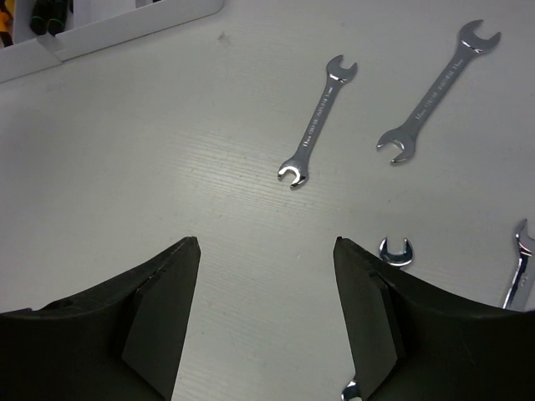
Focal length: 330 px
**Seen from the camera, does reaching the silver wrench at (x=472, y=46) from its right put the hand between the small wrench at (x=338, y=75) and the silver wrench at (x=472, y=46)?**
No

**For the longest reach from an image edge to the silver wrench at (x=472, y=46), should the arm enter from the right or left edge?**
Left

